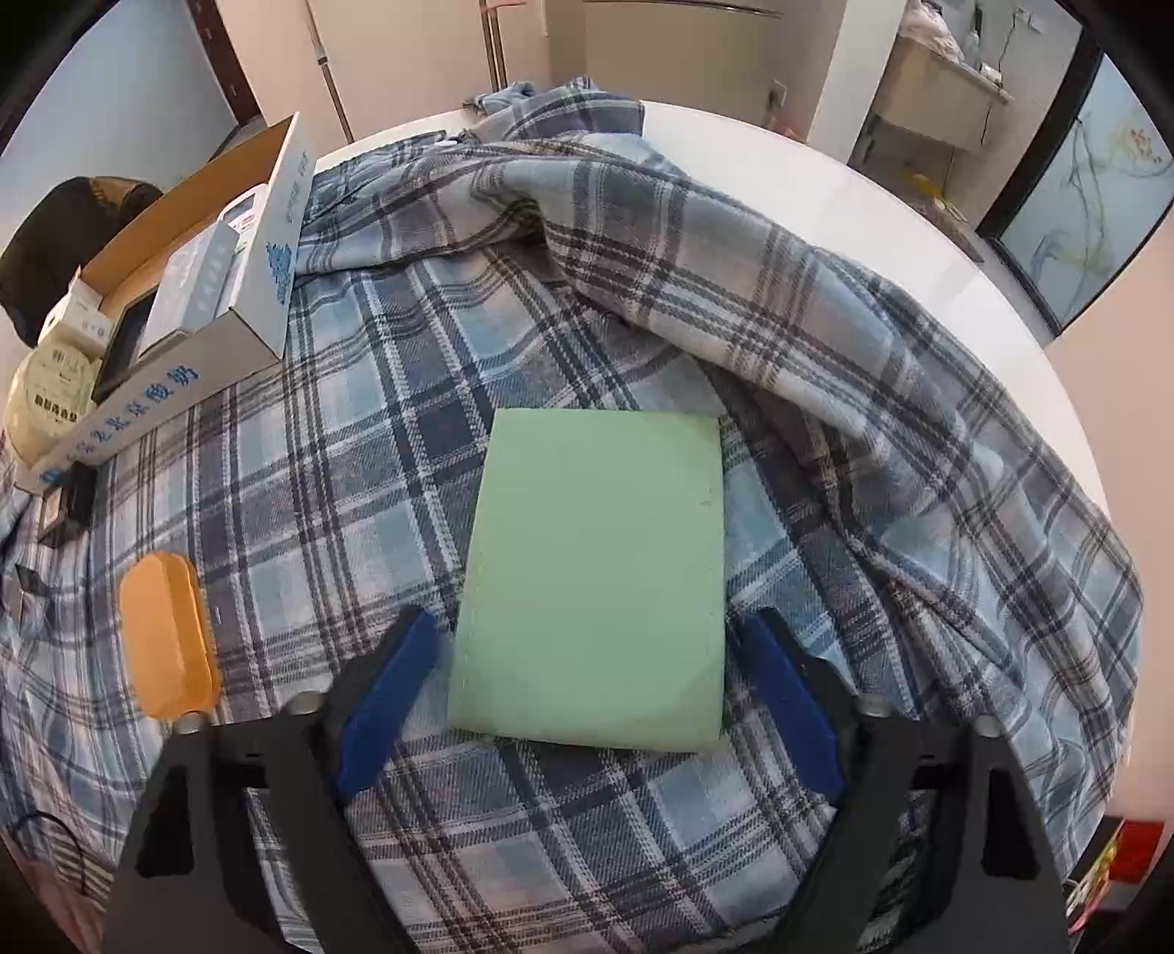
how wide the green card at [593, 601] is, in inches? Around 2.7 inches
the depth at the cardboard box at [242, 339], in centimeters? Around 12.9 centimeters
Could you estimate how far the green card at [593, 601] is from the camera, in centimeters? Around 11.4 centimeters
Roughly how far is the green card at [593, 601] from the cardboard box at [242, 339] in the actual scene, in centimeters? Around 15.9 centimeters
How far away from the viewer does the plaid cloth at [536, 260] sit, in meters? Around 0.157 meters
